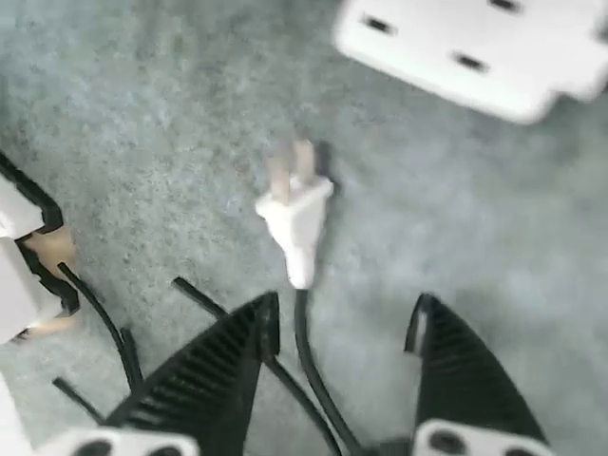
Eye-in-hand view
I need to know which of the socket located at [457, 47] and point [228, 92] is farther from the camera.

point [228, 92]

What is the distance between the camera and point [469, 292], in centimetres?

16.0 centimetres

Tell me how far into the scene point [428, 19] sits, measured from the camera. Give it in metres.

0.108 metres

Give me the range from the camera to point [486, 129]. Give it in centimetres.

13.1 centimetres

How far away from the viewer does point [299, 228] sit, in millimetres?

162 millimetres

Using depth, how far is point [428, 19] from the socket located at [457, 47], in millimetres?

10 millimetres

